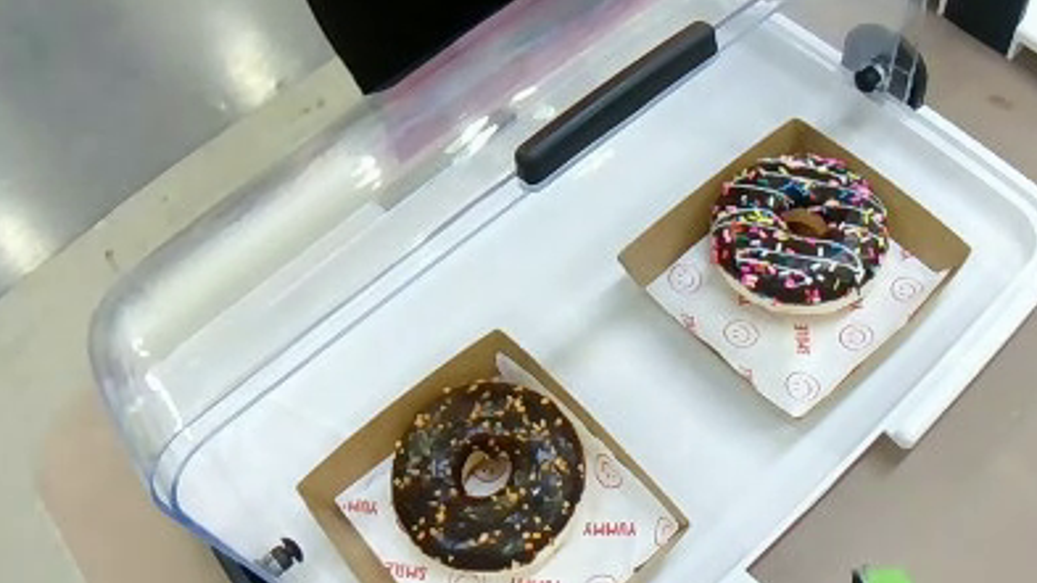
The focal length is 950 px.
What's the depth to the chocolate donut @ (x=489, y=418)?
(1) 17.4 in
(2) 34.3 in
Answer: 1
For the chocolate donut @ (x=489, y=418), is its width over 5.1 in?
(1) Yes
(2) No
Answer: 2
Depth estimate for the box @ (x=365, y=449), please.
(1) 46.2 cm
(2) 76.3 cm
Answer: 1
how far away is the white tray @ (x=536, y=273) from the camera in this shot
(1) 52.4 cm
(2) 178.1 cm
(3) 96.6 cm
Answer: 1
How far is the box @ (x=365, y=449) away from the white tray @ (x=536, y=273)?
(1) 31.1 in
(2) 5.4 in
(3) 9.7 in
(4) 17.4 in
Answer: 2
